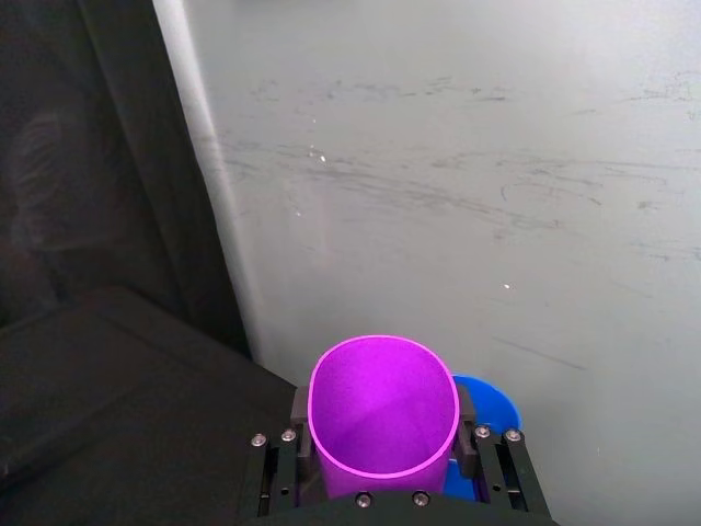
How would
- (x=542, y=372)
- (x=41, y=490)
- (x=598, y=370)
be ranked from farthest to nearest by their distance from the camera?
(x=542, y=372), (x=598, y=370), (x=41, y=490)

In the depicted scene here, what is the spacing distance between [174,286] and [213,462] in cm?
50.4

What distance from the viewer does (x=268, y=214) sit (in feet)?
2.88

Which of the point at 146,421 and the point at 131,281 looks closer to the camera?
the point at 146,421

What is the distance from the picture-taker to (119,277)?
0.79 metres

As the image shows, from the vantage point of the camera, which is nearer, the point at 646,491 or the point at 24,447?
the point at 24,447

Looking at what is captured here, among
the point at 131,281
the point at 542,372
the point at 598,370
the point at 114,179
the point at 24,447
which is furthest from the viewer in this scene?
the point at 131,281

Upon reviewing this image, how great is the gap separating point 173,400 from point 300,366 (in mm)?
570

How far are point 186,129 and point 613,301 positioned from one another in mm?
775

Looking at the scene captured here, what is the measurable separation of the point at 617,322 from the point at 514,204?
0.18m

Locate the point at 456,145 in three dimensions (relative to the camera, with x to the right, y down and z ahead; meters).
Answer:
(0.132, -0.147, 0.535)

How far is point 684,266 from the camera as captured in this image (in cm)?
42.5

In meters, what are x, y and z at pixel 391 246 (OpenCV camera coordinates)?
(0.066, -0.028, 0.683)

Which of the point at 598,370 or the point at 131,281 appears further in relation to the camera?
the point at 131,281

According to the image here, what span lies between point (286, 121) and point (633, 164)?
51.3 cm

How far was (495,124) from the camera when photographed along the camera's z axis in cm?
49.2

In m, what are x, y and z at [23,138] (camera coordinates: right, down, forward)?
(-0.491, -0.188, 0.643)

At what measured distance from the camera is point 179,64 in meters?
0.80

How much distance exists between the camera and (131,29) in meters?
0.70

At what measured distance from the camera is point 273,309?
103.4 centimetres

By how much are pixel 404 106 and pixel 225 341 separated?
27.59 inches

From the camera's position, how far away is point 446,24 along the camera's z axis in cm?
48.3

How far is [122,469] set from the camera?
42.3 centimetres
